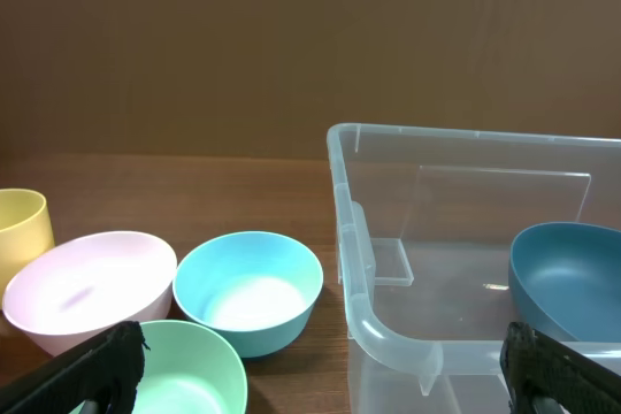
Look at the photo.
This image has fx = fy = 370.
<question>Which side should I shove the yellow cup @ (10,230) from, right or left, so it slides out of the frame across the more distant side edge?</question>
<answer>Left.</answer>
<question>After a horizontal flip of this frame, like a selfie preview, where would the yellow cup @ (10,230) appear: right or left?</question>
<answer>Right.</answer>
